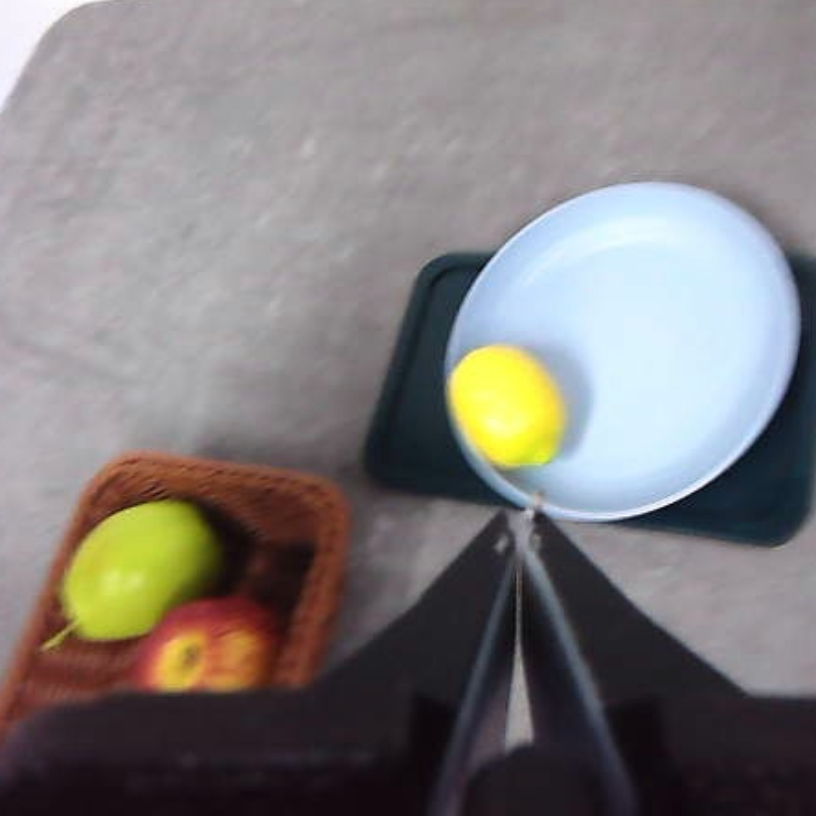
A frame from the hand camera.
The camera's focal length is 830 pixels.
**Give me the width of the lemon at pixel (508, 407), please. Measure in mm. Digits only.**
73

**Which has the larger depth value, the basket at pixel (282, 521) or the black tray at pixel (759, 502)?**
basket

